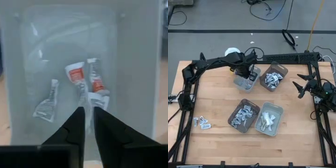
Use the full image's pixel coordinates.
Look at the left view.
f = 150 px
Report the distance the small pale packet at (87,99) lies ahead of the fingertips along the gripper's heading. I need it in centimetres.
Close to 8.5 cm.
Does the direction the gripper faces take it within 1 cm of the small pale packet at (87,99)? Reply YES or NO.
NO
